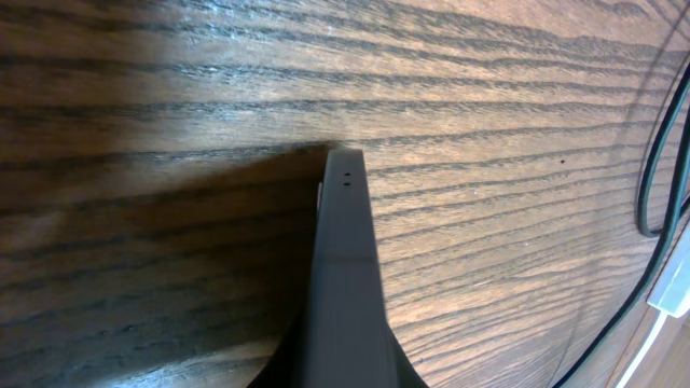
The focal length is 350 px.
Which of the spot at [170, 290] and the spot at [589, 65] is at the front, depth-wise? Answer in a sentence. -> Weighing the spot at [170, 290] against the spot at [589, 65] for camera distance, the nearer is the spot at [170, 290].
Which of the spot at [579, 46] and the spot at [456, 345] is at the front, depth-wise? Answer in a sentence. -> Weighing the spot at [579, 46] against the spot at [456, 345] for camera distance, the nearer is the spot at [579, 46].
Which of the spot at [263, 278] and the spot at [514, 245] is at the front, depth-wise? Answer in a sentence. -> Weighing the spot at [263, 278] against the spot at [514, 245] for camera distance, the nearer is the spot at [263, 278].
